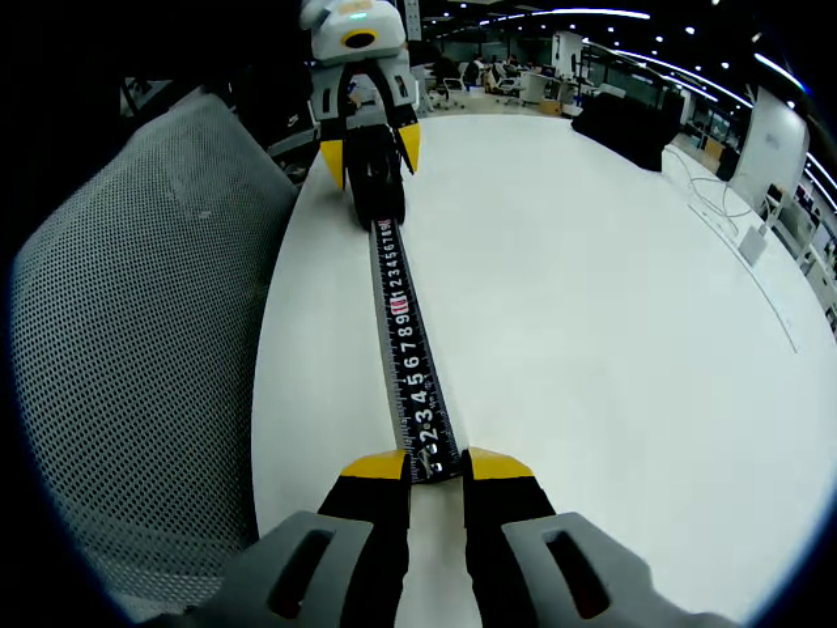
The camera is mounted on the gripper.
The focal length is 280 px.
Q: I'd like to know the width of the tape measure @ column 416, row 402.
Options: 5 centimeters | 14 centimeters | 8 centimeters | 3 centimeters
A: 3 centimeters
Q: depth of the tape measure @ column 416, row 402
Options: 20 centimeters | 13 centimeters | 44 centimeters | 30 centimeters
A: 13 centimeters
